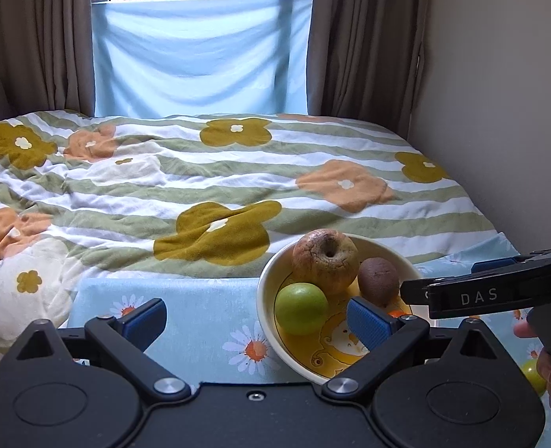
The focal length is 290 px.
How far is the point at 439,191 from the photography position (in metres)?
0.843

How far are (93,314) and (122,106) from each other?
1417 millimetres

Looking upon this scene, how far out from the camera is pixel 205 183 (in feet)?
2.684

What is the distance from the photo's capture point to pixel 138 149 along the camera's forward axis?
3.009 ft

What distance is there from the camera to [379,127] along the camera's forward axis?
1296 mm

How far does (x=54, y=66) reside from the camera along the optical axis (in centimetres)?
94.5

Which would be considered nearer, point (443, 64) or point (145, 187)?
point (145, 187)

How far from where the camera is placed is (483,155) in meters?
0.906

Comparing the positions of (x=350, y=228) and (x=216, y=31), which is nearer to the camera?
(x=350, y=228)

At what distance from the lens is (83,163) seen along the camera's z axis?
87.1cm

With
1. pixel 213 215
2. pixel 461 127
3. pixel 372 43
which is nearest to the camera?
pixel 213 215

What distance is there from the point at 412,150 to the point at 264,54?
33.57 inches

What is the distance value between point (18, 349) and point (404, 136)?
5.342 ft

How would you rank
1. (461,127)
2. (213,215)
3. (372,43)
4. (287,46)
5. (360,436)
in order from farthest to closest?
(287,46) > (372,43) > (461,127) > (213,215) > (360,436)

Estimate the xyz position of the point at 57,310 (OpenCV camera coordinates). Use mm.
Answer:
(-439, 172, 455)

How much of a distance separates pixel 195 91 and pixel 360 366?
153.4 cm

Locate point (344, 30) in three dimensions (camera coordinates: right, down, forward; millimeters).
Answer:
(337, -904, 1133)

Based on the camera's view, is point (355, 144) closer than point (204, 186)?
No

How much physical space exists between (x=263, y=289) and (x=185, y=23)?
140.3cm

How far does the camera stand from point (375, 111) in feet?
4.583

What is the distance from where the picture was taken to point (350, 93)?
1.347 metres

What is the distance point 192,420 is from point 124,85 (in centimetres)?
162.1

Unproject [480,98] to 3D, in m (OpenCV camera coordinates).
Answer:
(0.807, -0.495, 0.864)
